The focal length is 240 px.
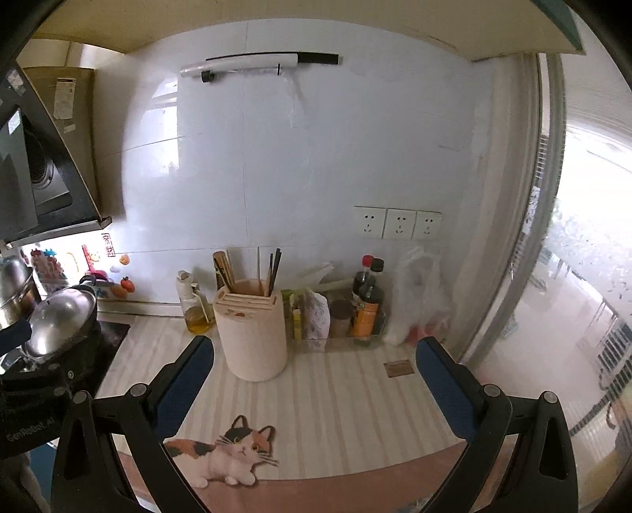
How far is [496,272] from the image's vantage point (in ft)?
1.752

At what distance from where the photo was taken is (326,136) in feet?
1.610

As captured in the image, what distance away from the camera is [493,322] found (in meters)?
0.565

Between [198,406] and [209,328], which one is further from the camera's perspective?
[209,328]

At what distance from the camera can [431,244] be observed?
67.4 cm

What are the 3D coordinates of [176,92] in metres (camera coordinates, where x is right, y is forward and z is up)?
(-0.328, 0.367, 0.400)

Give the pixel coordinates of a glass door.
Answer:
[572, 276]

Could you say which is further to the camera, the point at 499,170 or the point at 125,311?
the point at 125,311

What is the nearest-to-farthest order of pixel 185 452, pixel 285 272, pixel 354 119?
pixel 185 452
pixel 354 119
pixel 285 272

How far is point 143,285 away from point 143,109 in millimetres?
509

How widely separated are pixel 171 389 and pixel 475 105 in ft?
2.652

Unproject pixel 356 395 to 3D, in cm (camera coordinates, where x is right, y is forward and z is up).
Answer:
(8.6, 51.0, -30.1)

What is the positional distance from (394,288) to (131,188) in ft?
2.398

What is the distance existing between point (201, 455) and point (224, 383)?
0.196 m

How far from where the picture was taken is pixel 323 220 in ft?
1.950

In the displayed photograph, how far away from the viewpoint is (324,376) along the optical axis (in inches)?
21.78

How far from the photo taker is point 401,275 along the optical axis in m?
0.564

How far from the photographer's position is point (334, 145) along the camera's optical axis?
1.655ft
